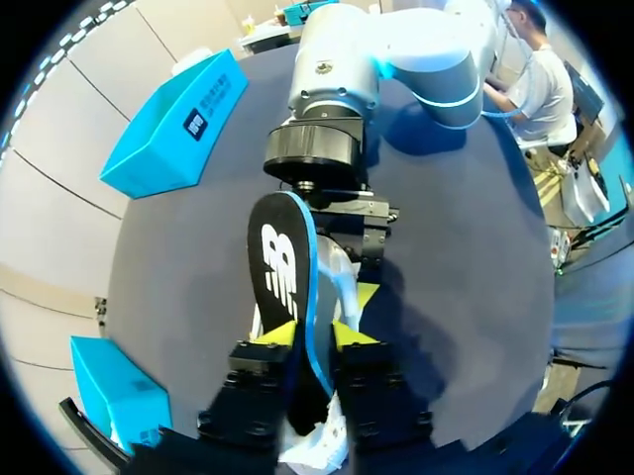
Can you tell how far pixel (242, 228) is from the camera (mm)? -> About 295 mm from the camera.
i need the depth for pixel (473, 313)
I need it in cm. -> Roughly 19.3 cm.
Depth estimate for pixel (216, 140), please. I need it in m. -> Estimated at 0.382 m.
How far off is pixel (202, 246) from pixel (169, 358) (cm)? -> My estimate is 21.5 cm.
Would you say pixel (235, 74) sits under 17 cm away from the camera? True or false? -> False
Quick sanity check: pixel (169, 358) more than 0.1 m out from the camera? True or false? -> True
